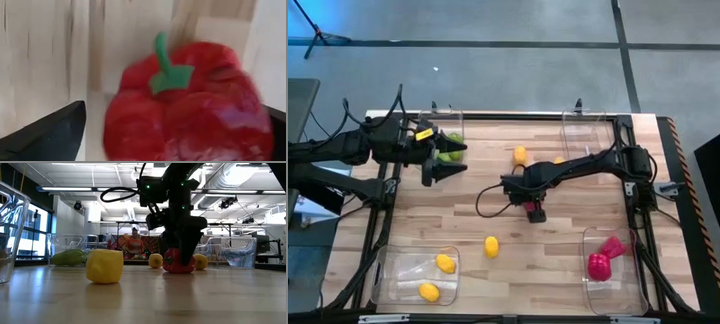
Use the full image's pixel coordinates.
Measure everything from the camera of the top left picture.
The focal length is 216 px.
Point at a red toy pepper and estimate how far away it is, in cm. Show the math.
Pixel: (189, 119)
Edges: (105, 116), (268, 116)
Size in pixels = 268 - 105 = 163 px
Actual size ~ 6.0 cm
Distance from the camera = focal length * actual size / size in pixels = 216 * 6.0 / 163 = 8.0 cm
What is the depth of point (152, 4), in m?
0.12
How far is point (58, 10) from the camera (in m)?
0.12
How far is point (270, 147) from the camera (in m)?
0.08
